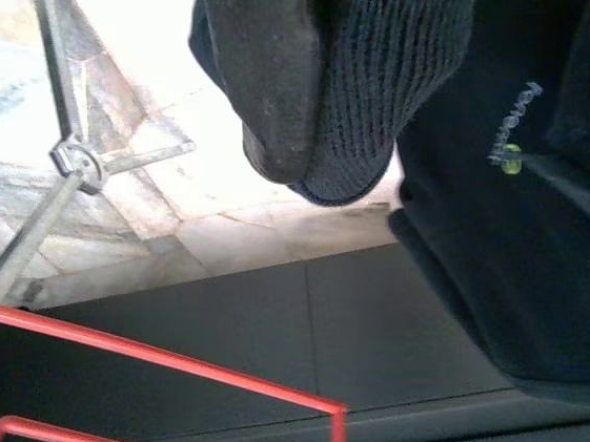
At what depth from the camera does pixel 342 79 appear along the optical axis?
6.5cm

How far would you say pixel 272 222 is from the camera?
108.3 cm

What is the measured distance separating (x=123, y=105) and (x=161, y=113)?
7.3 centimetres

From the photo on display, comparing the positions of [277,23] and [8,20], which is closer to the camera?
[277,23]

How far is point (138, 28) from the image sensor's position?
2.414 feet

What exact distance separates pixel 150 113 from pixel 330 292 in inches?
20.37

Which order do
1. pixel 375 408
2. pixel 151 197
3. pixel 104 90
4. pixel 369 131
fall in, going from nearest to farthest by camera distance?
1. pixel 369 131
2. pixel 375 408
3. pixel 104 90
4. pixel 151 197

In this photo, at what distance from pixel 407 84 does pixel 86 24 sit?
0.823 meters

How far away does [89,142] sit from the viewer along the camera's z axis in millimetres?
879

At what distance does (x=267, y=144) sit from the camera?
7.2cm

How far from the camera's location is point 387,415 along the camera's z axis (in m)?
0.638

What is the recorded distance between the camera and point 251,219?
1.077 metres

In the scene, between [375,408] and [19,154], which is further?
[19,154]

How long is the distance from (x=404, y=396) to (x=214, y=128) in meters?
0.631

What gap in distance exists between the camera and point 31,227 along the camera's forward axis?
0.568 metres

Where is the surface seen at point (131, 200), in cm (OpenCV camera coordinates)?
(-39.0, -4.9, 100.5)

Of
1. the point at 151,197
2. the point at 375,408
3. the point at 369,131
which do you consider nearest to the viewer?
the point at 369,131

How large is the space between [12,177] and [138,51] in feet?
1.433

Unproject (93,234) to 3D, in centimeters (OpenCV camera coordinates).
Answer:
(-52.0, 3.6, 108.1)

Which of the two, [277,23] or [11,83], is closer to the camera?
[277,23]

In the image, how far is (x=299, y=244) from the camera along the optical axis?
3.745 ft

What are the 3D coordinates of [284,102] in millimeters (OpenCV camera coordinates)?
(-2, -19, 66)
